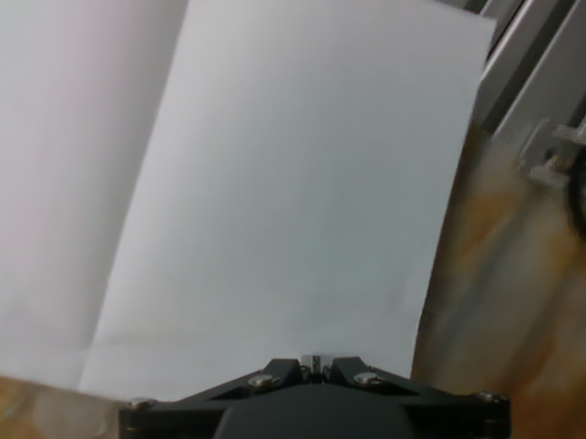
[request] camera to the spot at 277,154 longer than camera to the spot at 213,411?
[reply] Yes
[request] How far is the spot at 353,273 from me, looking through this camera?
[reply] Roughly 27.2 cm
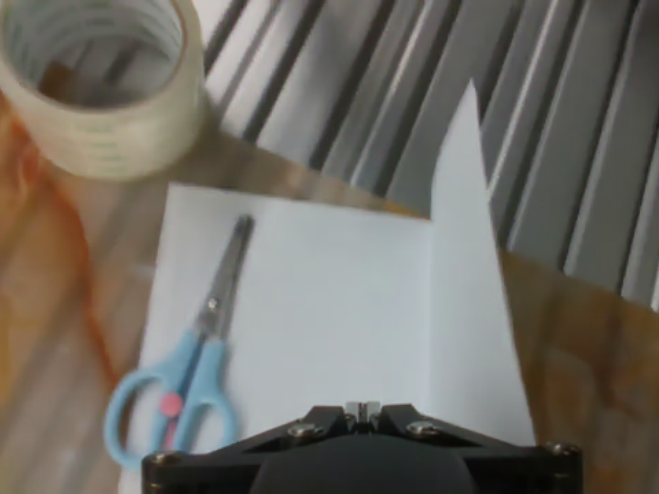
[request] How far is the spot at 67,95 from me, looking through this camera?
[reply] Roughly 34.0 cm
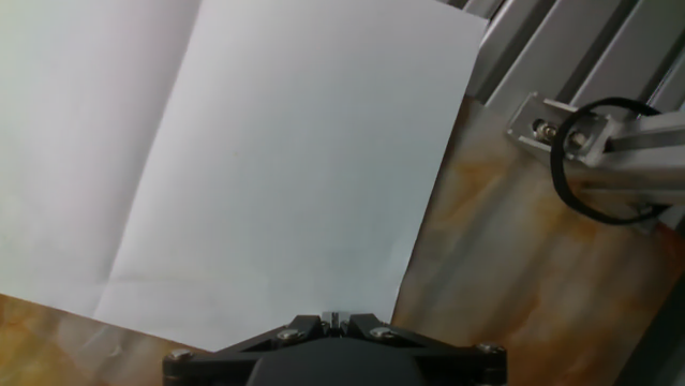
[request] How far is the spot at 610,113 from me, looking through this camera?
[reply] Roughly 25.8 cm
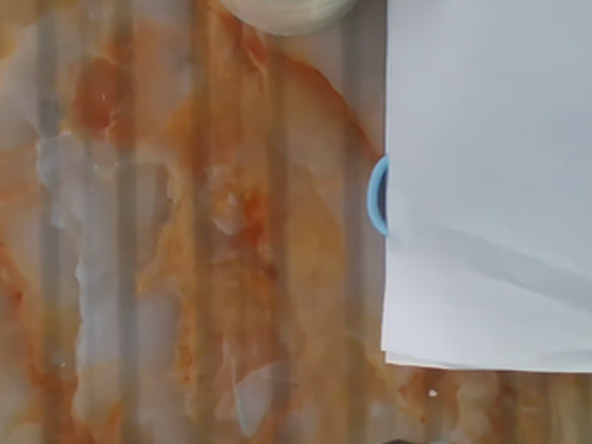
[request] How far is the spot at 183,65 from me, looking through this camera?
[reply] Roughly 42.2 cm
